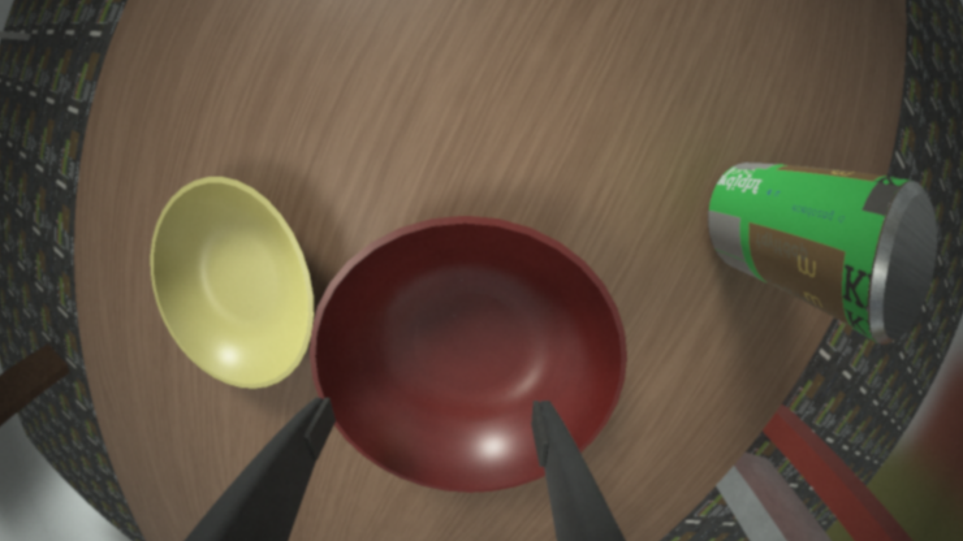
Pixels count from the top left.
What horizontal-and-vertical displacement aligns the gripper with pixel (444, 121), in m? 0.004 m to the right / 0.119 m up.
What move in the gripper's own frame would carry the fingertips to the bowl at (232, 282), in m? 0.131 m to the left / 0.038 m up / 0.064 m forward.
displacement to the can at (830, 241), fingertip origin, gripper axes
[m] 0.152 m to the right / 0.082 m up / 0.029 m back.
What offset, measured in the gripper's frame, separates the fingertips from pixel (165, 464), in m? 0.318 m to the left / 0.162 m down / 0.065 m forward.
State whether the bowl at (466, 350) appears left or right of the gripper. Right.
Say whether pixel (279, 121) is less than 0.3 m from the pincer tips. Yes.
